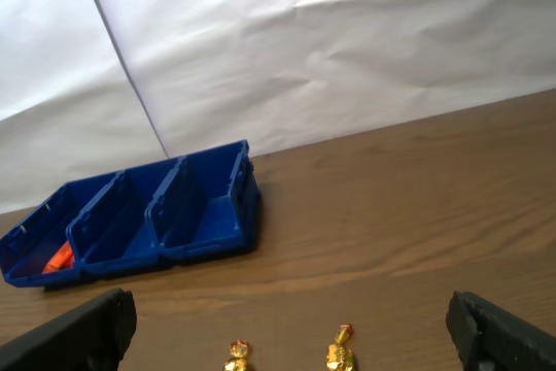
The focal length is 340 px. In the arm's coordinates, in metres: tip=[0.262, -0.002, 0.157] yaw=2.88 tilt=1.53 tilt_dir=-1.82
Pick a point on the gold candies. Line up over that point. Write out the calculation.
Gold candies: at (340, 348)
Where the gripper would land: below the image
Error right in the image ≈ -0.007 m
Error up in the image ≈ 0.084 m
Image right, in the arm's axes = (cos(yaw), sin(yaw)) = (cos(2.88), sin(2.88)) = (-0.966, 0.259)
Image up, in the arm's axes = (-sin(yaw), cos(yaw)) = (-0.259, -0.966)
Move = error right × image right + error up × image up = -0.007 × (-0.966, 0.259) + 0.084 × (-0.259, -0.966) = (-0.015, -0.083) m
New position = tip + move = (0.262, -0.002) + (-0.015, -0.083) = (0.247, -0.085) m
Distance to move = √((-0.015)² + (-0.083)²) = 0.084 m
Lined up already (within 0.02 m)? 0.084 ≥ 0.02, so no
